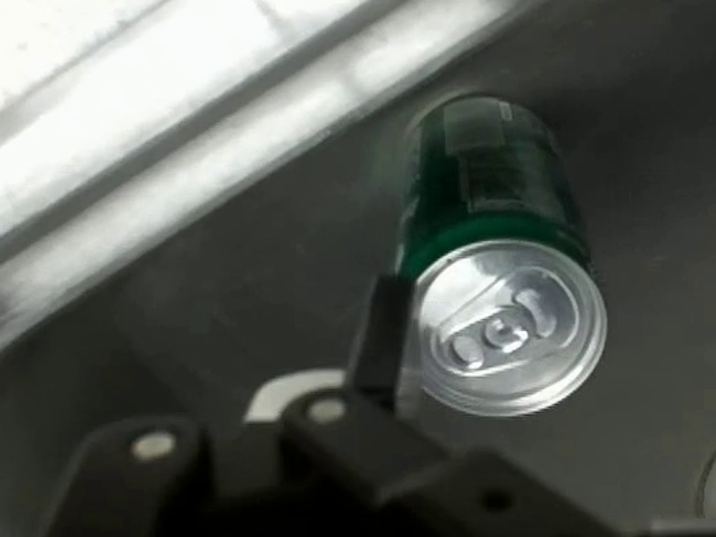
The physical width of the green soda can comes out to 1.9 inches.
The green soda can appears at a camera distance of 10.0 inches.
